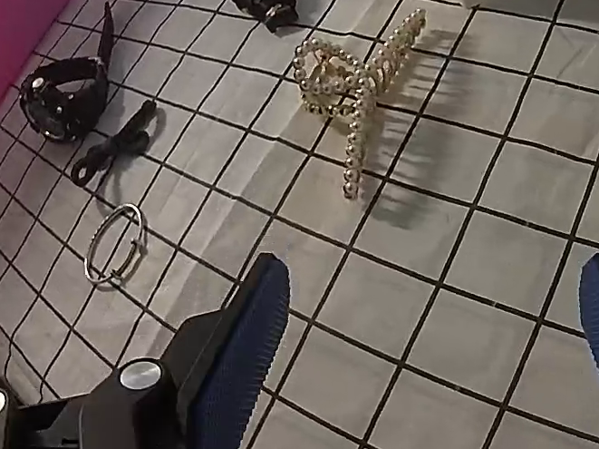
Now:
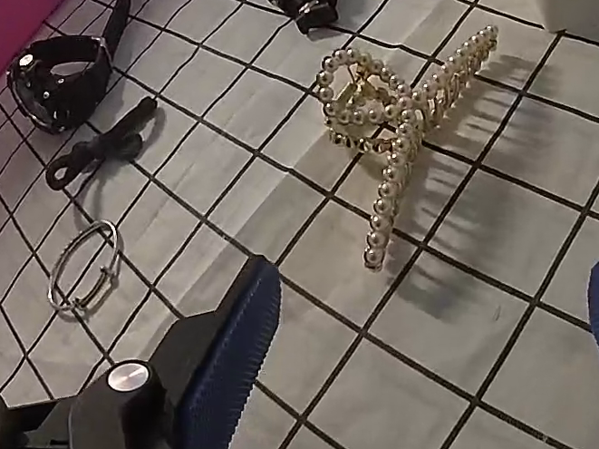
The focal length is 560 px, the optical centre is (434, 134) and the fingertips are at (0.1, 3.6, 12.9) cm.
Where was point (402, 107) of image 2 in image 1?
[358, 77]
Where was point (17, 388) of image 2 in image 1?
[66, 359]
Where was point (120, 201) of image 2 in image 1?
[137, 187]
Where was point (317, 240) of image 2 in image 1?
[306, 188]
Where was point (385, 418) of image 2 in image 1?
[374, 308]
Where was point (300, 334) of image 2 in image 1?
[303, 259]
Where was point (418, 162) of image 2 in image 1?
[375, 119]
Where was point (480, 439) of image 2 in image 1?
[447, 311]
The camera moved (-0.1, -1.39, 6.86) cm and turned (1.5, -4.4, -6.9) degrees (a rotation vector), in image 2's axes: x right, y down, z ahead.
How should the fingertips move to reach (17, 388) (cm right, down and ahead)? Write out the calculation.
Same point in image 1: (66, 359)
Lens distortion: too large to triangulate
Estimated depth ≈ 19.5 cm
Right of the camera ≈ -20.3 cm
Down from the camera ≈ 12.4 cm
Offset = (right, down, depth) - fingertips = (-20.3, 12.4, 19.5) - (0.1, 3.6, 12.9) = (-20.4, 8.8, 6.6) cm
If I closed now, would that point be between the fingertips? no
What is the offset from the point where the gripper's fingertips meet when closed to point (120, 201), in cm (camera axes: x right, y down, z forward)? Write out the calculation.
Same point in image 1: (137, 187)
Lens distortion: noticeable, but triangulation still works here
With the camera's turn undone = (137, 187) rotated by (-1.5, 4.4, 6.9) degrees = (185, 167)
Parallax in x = 185 - 120 = 65 px
Pixels from centre = 185 - 434 = -249 px
Depth = (focal length · move right - pixels from centre · move ahead) / parallax = (560 · (-0.1) - (-249) · 6.86) / 65 = (-56 - (-1708.14)) / 65 = 1652.14 / 65 = 25.4 cm
Right of the camera ≈ -16.2 cm
Down from the camera ≈ 3.4 cm
Offset = (right, down, depth) - fingertips = (-16.2, 3.4, 25.4) - (0.1, 3.6, 12.9) = (-16.3, -0.2, 12.5) cm
If I closed now, would that point be between the fingertips? no
